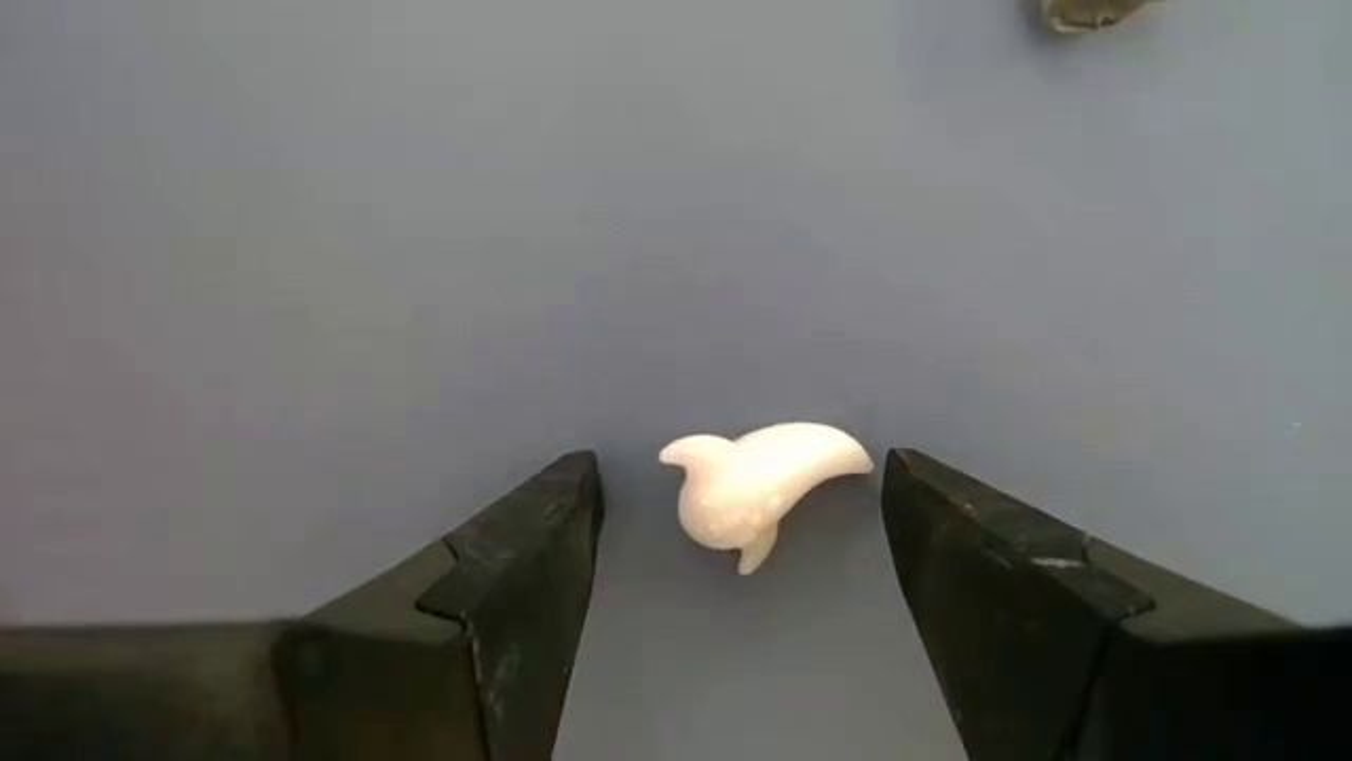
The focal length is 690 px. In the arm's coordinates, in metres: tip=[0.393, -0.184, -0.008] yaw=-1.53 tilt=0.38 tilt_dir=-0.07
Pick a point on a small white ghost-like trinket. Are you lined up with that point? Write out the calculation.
Small white ghost-like trinket: at (753, 474)
Spot straight below the gripper: (738, 493)
Offset right in the image ≈ 0.000 m
Offset up in the image ≈ 0.004 m
Image right, in the arm's axes = (cos(yaw), sin(yaw)) = (cos(-1.53), sin(-1.53)) = (0.041, -0.999)
Image up, in the arm's axes = (-sin(yaw), cos(yaw)) = (0.999, 0.041)
Move = offset right * image right + offset up * image up = 0.000 * (0.041, -0.999) + 0.004 * (0.999, 0.041) = (0.004, 0.000) m
Target = tip + move = (0.393, -0.184) + (0.004, 0.000) = (0.397, -0.184) m
Length of the move = sqrt(0.004^2 + 0.000^2) = 0.004 m
Lined up (within 0.02 m)? 0.004 < 0.02, so yes
